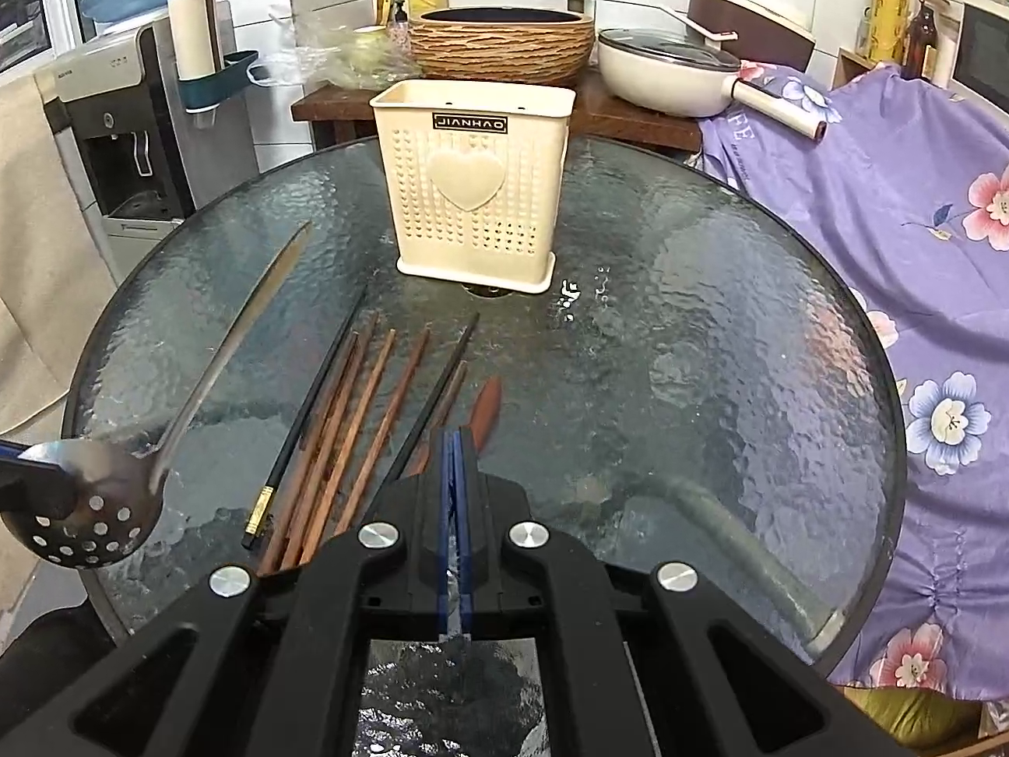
The physical width of the cream utensil holder at (470,152) comes out to 135 millimetres.
The depth of the cream utensil holder at (470,152) is 329 millimetres.
The distance from the camera to the white pan at (669,75) is 675 millimetres.
The direct distance between the cream utensil holder at (470,152) and the white pan at (669,75) works out to 580 millimetres.
